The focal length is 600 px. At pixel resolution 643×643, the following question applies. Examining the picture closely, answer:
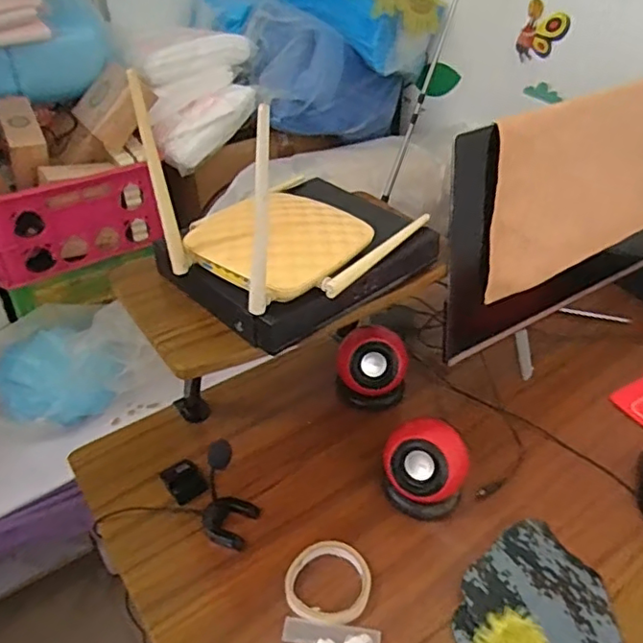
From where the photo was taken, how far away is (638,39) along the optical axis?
39.56 inches

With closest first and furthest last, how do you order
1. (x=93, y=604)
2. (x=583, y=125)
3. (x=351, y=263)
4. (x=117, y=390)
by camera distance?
1. (x=351, y=263)
2. (x=583, y=125)
3. (x=117, y=390)
4. (x=93, y=604)

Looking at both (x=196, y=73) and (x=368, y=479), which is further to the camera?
(x=196, y=73)

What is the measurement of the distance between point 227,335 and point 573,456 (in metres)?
0.504

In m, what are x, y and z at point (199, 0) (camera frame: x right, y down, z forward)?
(-0.265, -0.696, 1.290)

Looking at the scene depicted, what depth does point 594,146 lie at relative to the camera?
801mm

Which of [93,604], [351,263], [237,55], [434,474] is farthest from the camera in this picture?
[93,604]

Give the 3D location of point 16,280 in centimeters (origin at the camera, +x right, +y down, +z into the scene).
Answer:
(-52.2, -7.0, 103.1)

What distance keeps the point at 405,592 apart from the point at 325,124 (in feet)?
3.083

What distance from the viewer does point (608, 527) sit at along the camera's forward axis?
2.385 ft

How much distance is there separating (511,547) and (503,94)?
896 millimetres

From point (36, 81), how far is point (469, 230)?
802 millimetres

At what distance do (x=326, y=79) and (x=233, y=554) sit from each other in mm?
929

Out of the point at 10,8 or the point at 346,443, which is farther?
the point at 10,8

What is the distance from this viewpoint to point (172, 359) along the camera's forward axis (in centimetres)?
60.0

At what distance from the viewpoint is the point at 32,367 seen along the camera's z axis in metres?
1.038

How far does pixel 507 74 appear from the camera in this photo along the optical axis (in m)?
1.178

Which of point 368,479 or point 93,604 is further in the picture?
point 93,604

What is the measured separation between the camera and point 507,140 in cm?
69.7

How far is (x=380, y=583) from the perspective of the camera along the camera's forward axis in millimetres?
668

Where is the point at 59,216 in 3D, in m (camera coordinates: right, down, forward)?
(-0.449, -0.181, 1.030)

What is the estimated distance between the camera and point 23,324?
1081 mm

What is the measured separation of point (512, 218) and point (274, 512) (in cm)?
47.6
